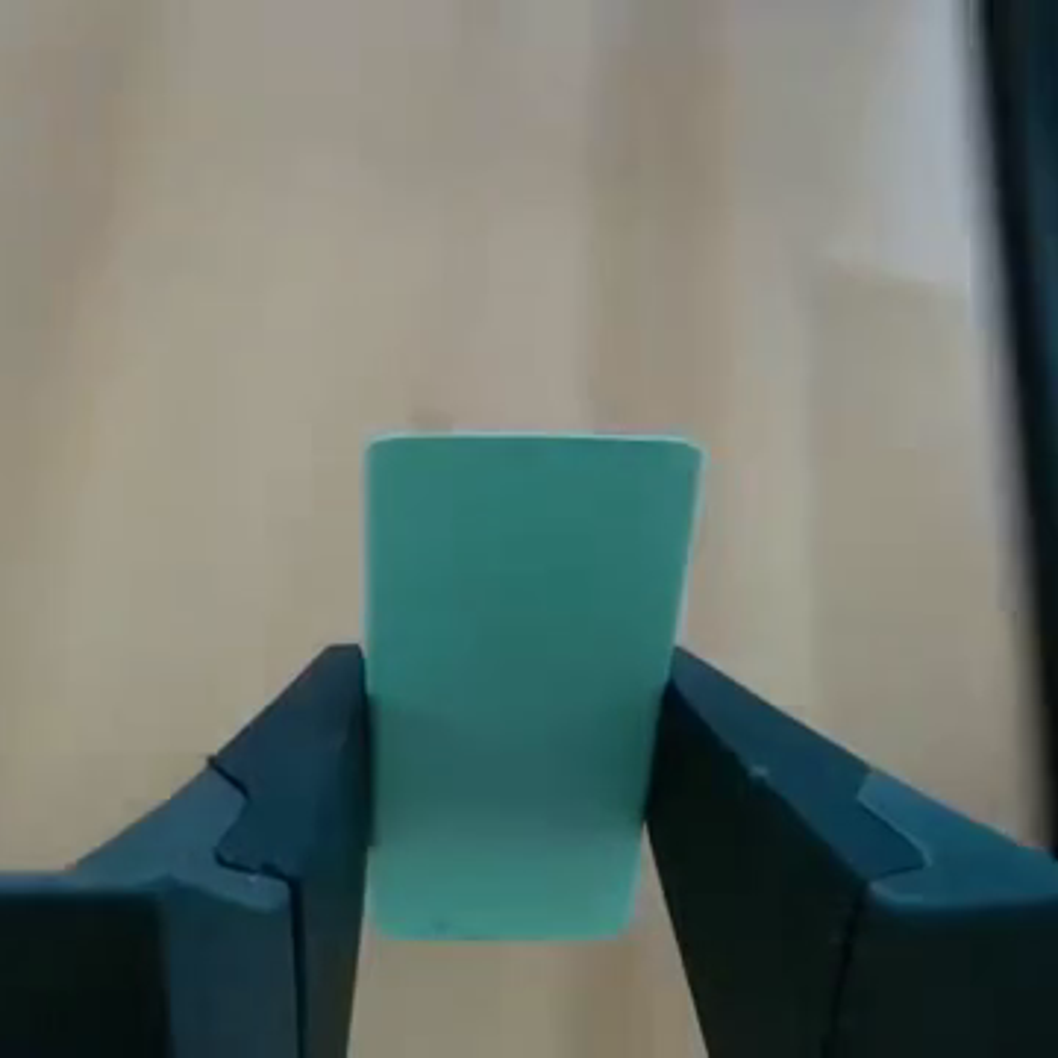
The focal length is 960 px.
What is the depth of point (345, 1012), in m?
0.09
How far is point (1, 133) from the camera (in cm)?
19.6
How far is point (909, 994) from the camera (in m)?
0.05
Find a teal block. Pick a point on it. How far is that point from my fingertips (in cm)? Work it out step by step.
Where the fingertips would meet: at (502, 703), depth ≈ 11.0 cm
Teal block: at (527, 527), depth ≈ 8.7 cm
Forward = object depth - fingertip depth = 8.7 - 11.0 = -2.3 cm
Right of the fingertips ≈ 0.0 cm
Down from the fingertips ≈ -2.0 cm
Total distance = √(forward² + right² + down²) = √((-2.3)² + 0.0² + (-2.0)²) = 3.0 cm
